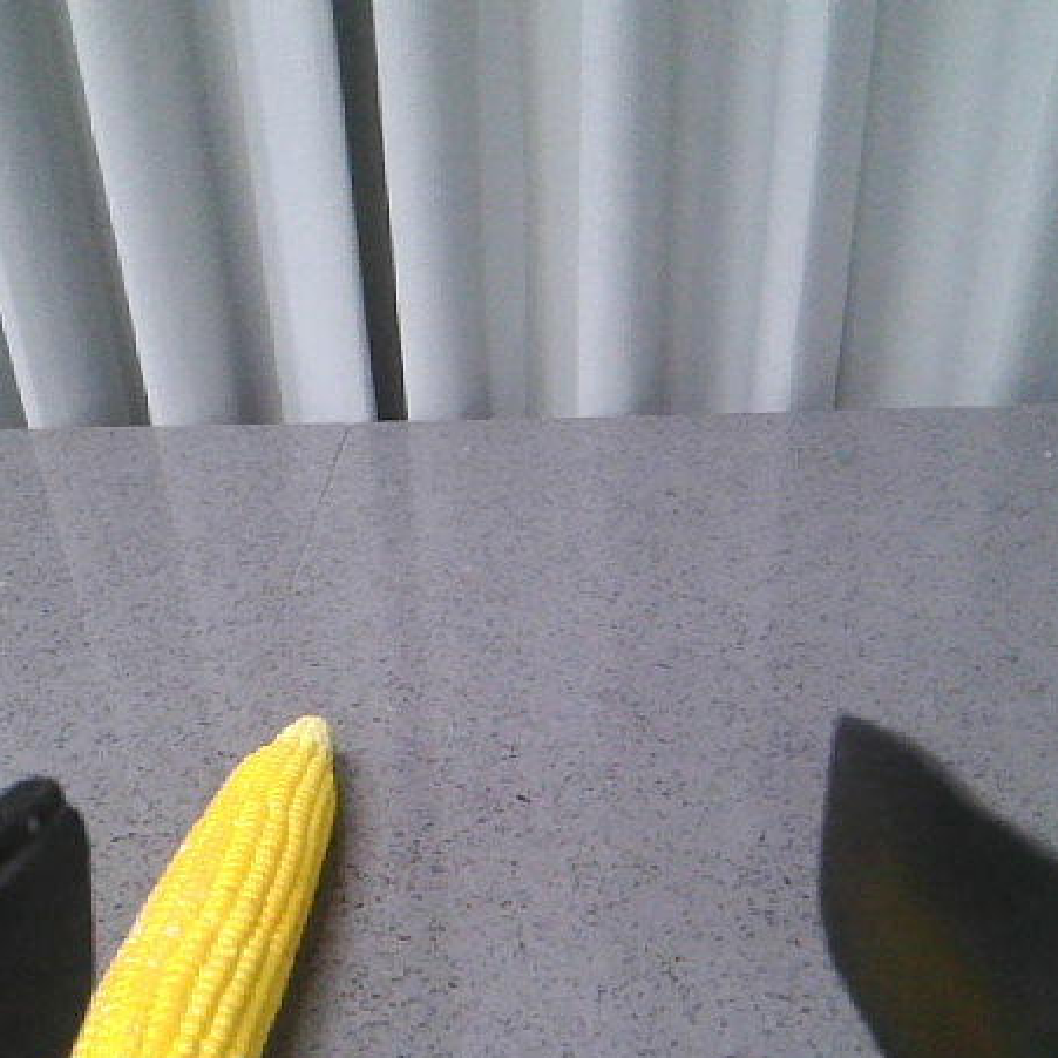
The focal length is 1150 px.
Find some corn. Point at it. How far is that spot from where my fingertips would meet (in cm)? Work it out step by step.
Where the fingertips would meet: at (470, 853), depth ≈ 11.7 cm
Corn: at (184, 1007), depth ≈ 31.9 cm
Forward = object depth - fingertip depth = 31.9 - 11.7 = 20.2 cm
Right of the fingertips ≈ -7.3 cm
Down from the fingertips ≈ 9.7 cm
Straight-line distance = sqrt(forward^2 + right^2 + down^2) = sqrt(20.2^2 + (-7.3)^2 + 9.7^2) = 23.6 cm
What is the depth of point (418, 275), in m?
0.74
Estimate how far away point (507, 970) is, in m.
0.38
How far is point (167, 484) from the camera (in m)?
0.71
